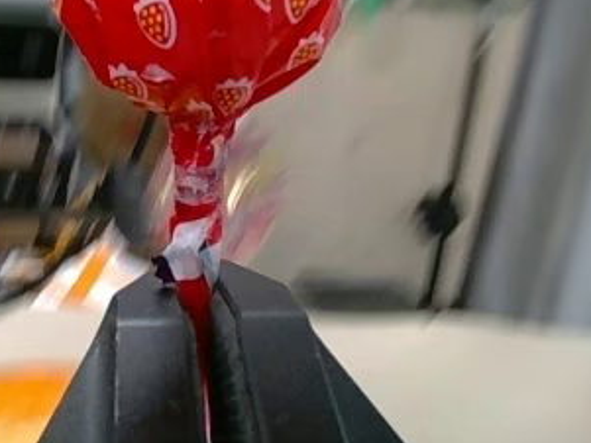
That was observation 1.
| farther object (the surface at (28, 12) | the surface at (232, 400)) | the surface at (28, 12) |
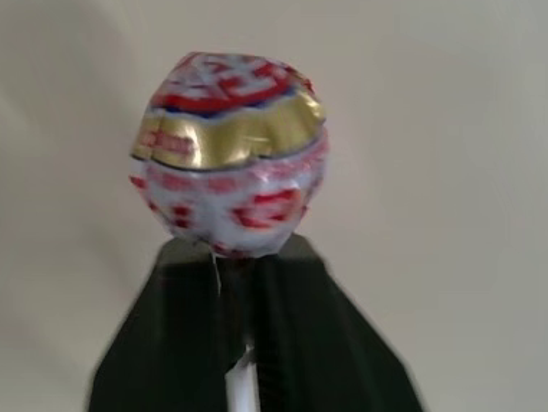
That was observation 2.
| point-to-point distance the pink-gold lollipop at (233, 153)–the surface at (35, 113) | 63 mm |
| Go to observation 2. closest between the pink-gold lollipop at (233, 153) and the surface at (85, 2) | the pink-gold lollipop at (233, 153) |
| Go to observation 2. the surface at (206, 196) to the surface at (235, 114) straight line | 11 mm |
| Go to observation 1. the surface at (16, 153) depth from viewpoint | 298 mm |
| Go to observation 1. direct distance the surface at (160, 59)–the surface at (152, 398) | 46 mm |
